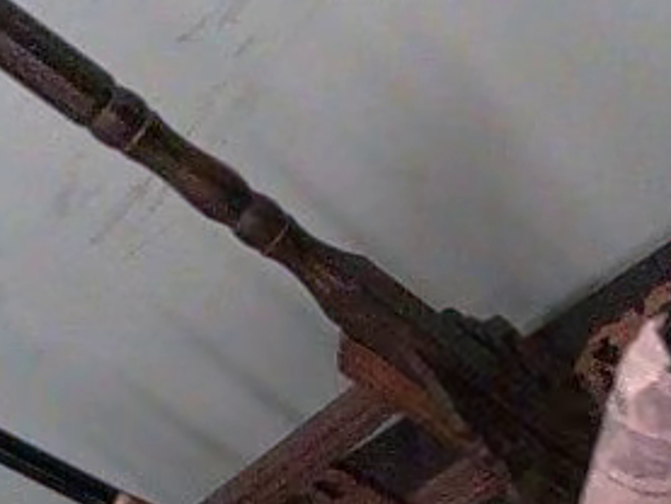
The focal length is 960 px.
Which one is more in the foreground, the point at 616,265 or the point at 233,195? point at 233,195
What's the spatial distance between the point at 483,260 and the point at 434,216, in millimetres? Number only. 30
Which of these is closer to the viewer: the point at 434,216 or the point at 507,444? point at 507,444
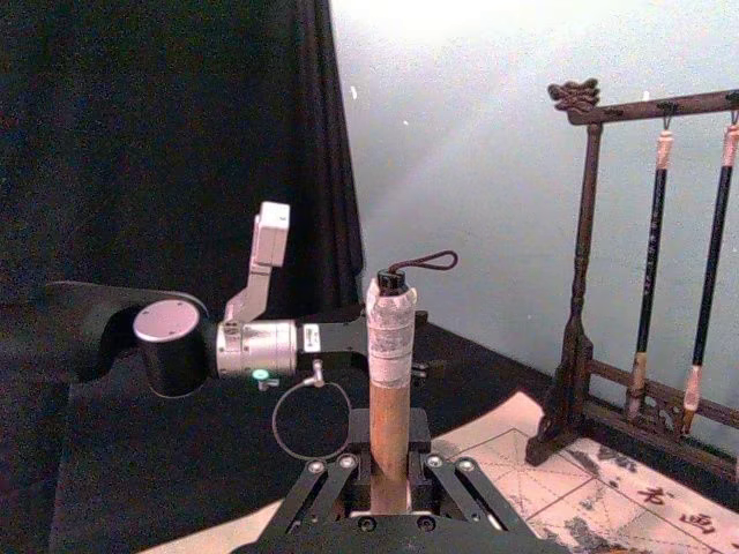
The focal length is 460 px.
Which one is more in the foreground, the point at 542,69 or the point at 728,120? point at 728,120
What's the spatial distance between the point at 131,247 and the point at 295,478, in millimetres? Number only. 611
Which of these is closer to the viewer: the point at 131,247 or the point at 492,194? point at 492,194
